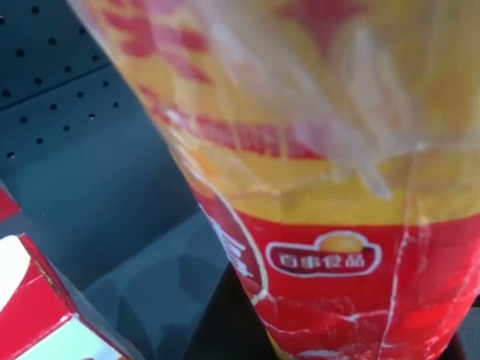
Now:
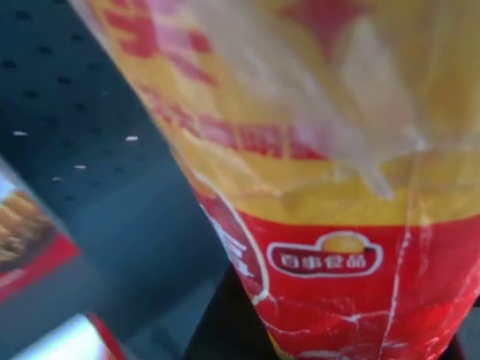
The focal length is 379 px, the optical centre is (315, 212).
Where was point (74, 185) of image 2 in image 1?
[13, 140]
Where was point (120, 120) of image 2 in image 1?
[66, 72]
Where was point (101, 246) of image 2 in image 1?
[45, 204]
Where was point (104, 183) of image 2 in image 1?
[48, 141]
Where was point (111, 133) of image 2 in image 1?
[55, 86]
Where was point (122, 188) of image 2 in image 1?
[69, 147]
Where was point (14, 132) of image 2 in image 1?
out of view
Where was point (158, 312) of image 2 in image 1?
[106, 268]
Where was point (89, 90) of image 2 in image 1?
[29, 35]
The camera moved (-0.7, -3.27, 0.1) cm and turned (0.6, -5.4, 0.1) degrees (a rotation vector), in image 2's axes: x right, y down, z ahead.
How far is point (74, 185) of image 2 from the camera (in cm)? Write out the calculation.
Same point in image 1: (13, 140)
Lens distortion: small
With the camera's turn undone = (13, 140) rotated by (-0.6, 5.4, -0.1) degrees = (68, 149)
Parallax in y = 149 - 185 = -36 px
Pixels from centre = 149 - 212 = -63 px
Depth = (focal length * move down - pixels from centre * move ahead) / parallax = (379 * (-3.27) - (-63) * 0.1) / (-36) = (-1239.33 - (-6.3)) / (-36) = -1233.03 / (-36) = 34.3 cm
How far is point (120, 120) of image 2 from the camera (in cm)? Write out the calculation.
Same point in image 1: (66, 72)
Lens distortion: small
With the camera's turn undone = (66, 72) rotated by (-0.6, 5.4, -0.1) degrees = (115, 84)
Parallax in y = 84 - 120 = -36 px
Pixels from centre = 84 - 212 = -128 px
Depth = (focal length * move down - pixels from centre * move ahead) / parallax = (379 * (-3.27) - (-128) * 0.1) / (-36) = (-1239.33 - (-12.8)) / (-36) = -1226.53 / (-36) = 34.1 cm
